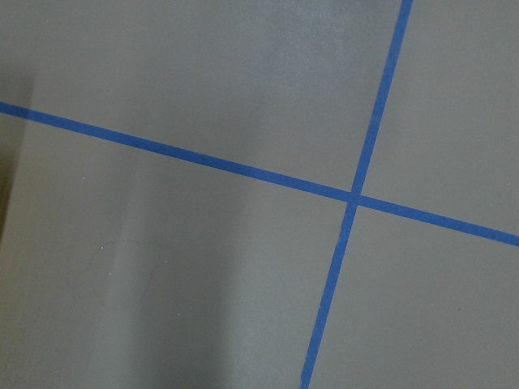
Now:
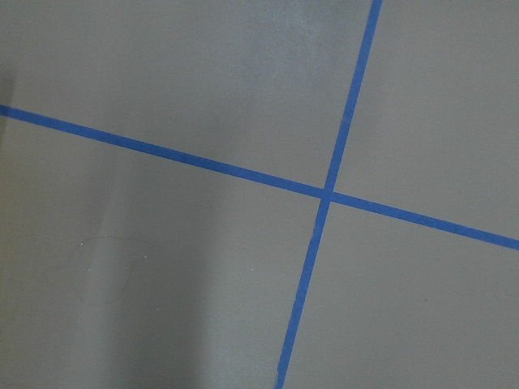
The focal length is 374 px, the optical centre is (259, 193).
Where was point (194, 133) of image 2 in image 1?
[214, 134]
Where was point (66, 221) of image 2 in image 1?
[86, 225]
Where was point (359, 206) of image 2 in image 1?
[388, 210]
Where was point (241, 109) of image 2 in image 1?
[263, 108]
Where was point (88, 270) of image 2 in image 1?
[109, 274]
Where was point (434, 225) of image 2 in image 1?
[469, 231]
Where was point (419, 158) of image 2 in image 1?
[454, 159]
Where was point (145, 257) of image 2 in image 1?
[166, 261]
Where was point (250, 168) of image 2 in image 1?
[273, 171]
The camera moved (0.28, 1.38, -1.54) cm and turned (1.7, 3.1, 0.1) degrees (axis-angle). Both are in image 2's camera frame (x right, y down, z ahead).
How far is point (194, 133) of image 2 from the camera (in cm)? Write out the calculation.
In image 1: (214, 134)
Lens distortion: small
Corrected for the turn = (214, 134) rotated by (-1.7, -3.1, -0.1) degrees = (193, 145)
Parallax in y = 145 - 133 = 12 px
Pixels from centre = 145 - 193 = -48 px
Depth = (focal length × move down - pixels from centre × move ahead) / parallax = (374 × 1.38 - (-48) × (-1.54)) / 12 = (516.12 - 73.92) / 12 = 442.2 / 12 = 36.9 cm
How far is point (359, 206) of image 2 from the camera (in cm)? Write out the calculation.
In image 1: (388, 210)
Lens distortion: small
Corrected for the turn = (388, 210) rotated by (-1.7, -3.1, -0.1) degrees = (366, 221)
Parallax in y = 221 - 206 = 15 px
Pixels from centre = 221 - 193 = 28 px
Depth = (focal length × move down - pixels from centre × move ahead) / parallax = (374 × 1.38 - 28 × (-1.54)) / 15 = (516.12 - (-43.12)) / 15 = 559.24 / 15 = 37.3 cm
